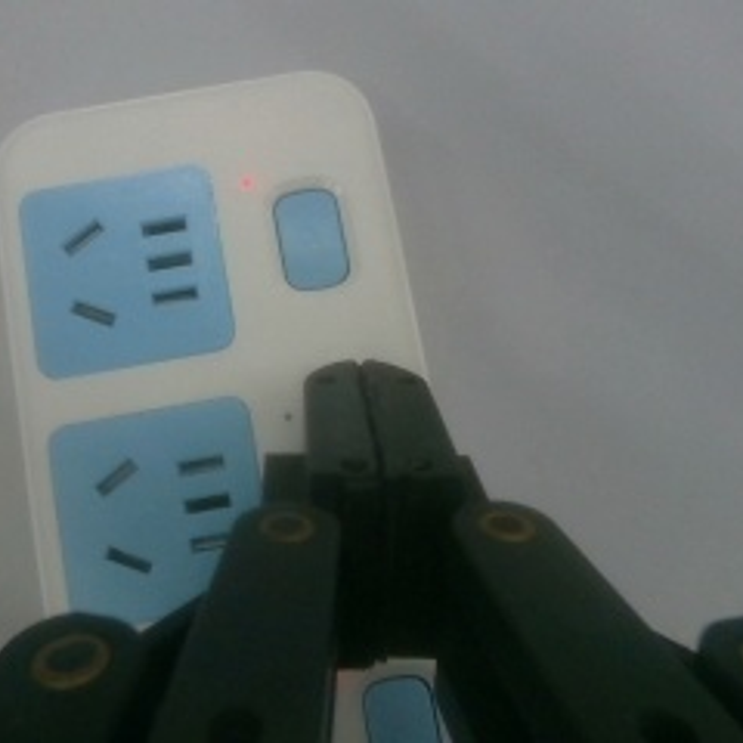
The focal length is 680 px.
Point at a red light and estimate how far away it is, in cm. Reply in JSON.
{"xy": [246, 184], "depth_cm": 12.1}
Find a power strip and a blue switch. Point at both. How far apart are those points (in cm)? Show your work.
Power strip: at (156, 280), depth ≈ 11.7 cm
Blue switch: at (311, 236), depth ≈ 11.9 cm
Gap across the image ≈ 2.8 cm
Depth gap = 11.9 − 11.7 = 0.2 cm
Distance = √(gap across the image² + depth gap²) = √(2.8² + 0.2²) = 2.8 cm
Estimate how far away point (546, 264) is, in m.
0.149
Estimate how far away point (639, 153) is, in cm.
15.2
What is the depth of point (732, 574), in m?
0.140
